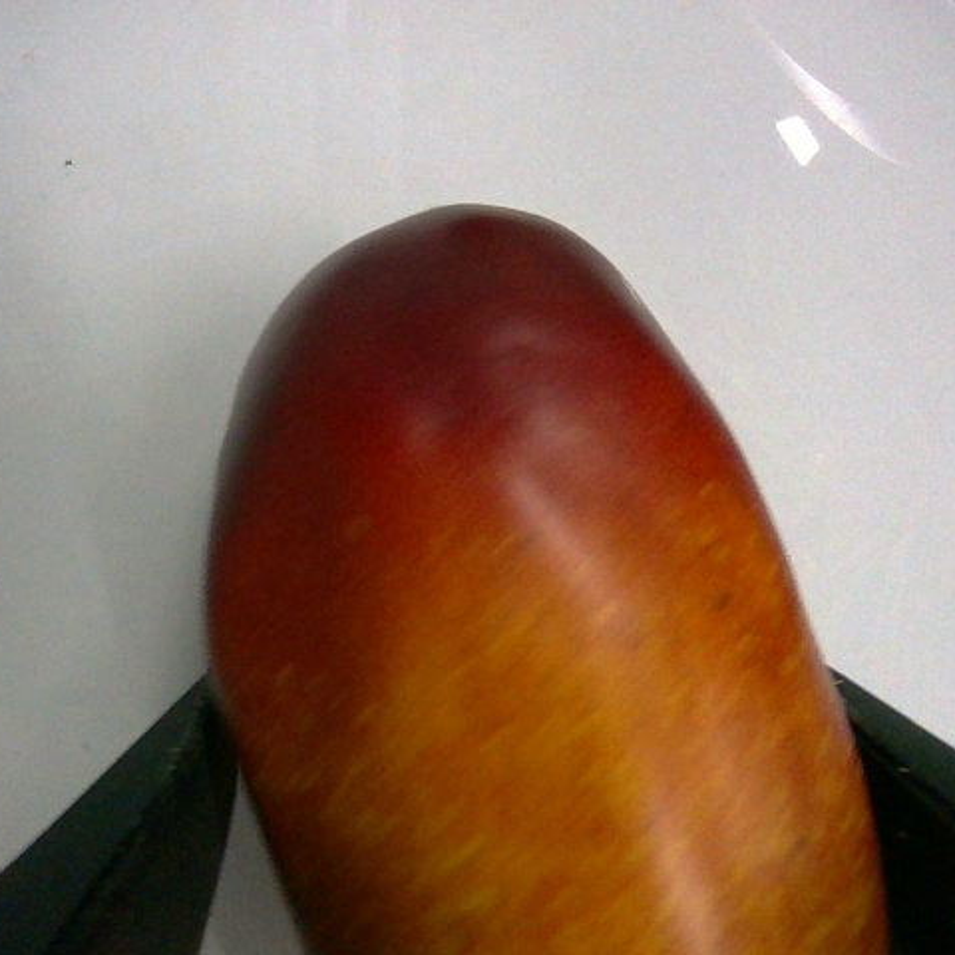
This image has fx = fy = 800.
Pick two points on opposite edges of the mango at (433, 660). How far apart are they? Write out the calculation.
True size ≈ 5.4 cm
Edge pixels: (231, 731), (778, 541)
Apparent size = √((778 − 231)² + (731 − 541)²) = 579 px
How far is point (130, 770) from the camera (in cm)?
7.4
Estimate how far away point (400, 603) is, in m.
0.06
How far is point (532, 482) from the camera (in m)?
0.07
